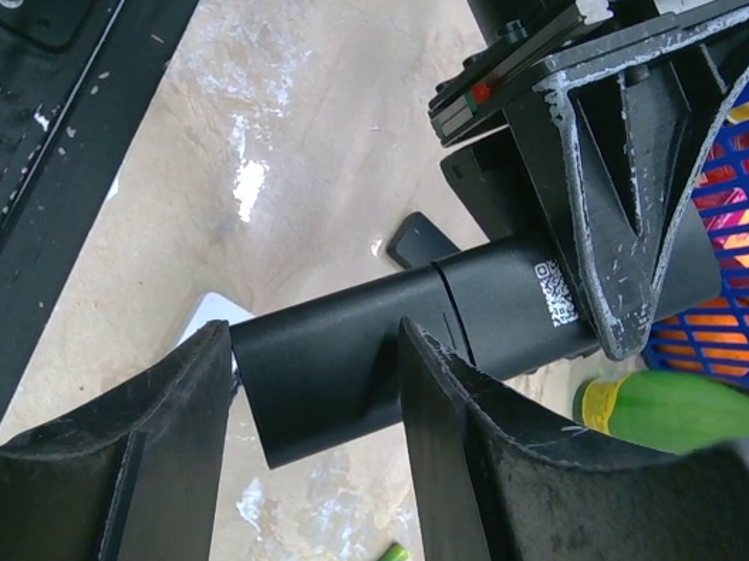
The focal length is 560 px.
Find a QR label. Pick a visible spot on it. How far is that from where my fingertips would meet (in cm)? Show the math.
Where the fingertips would meet: pixel (315, 331), depth ≈ 14.9 cm
QR label: pixel (557, 294), depth ≈ 16.0 cm
Forward = object depth − fingertip depth = 16.0 − 14.9 = 1.1 cm
Right of the fingertips ≈ 6.9 cm
Down from the fingertips ≈ -0.9 cm
Distance = √(forward² + right² + down²) = √(1.1² + 6.9² + (-0.9)²) = 7.0 cm
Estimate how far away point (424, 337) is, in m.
0.13
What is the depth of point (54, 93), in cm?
30.4
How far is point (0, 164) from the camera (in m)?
0.29
